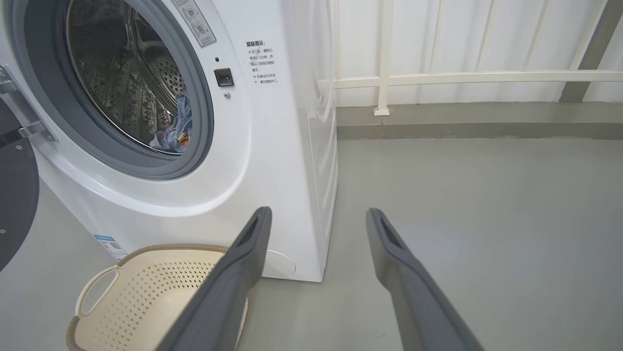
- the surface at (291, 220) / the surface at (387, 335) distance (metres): 0.274
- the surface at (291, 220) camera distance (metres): 0.409
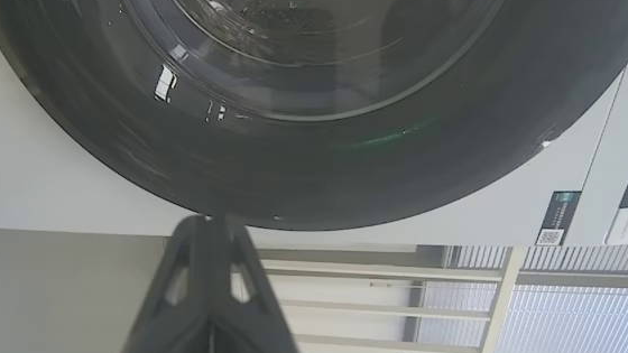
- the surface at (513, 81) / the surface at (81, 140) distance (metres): 0.322
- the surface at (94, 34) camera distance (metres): 0.366
